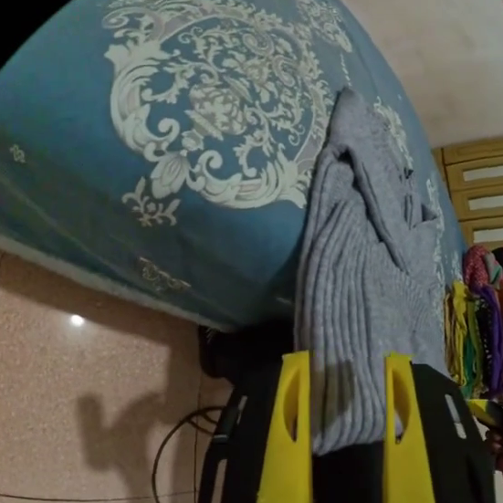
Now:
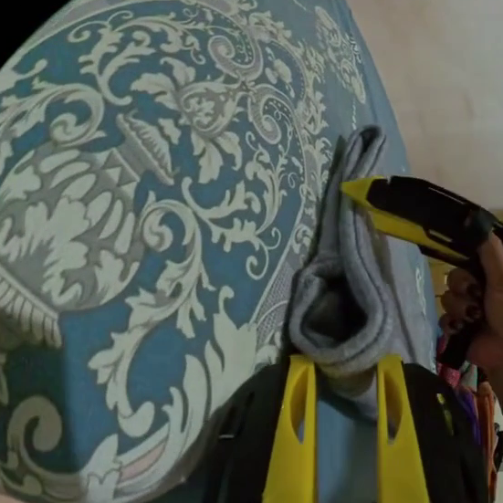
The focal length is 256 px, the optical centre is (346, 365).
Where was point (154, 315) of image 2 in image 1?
[254, 144]
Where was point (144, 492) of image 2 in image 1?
[246, 205]
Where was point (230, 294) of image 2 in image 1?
[283, 147]
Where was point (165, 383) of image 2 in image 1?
[259, 167]
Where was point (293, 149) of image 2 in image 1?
[303, 87]
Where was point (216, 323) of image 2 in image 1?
[278, 156]
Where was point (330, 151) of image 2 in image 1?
[327, 88]
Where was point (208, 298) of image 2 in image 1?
[274, 146]
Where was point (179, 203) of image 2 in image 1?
[256, 110]
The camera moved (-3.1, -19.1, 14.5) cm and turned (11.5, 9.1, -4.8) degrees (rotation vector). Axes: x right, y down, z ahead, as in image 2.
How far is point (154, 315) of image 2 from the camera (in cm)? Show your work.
Same point in image 1: (254, 144)
Lens distortion: too large to triangulate
Estimated depth ≈ 10.1 cm
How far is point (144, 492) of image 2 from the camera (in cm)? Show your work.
Same point in image 1: (246, 205)
Lens distortion: too large to triangulate
Estimated depth ≈ 9.1 cm
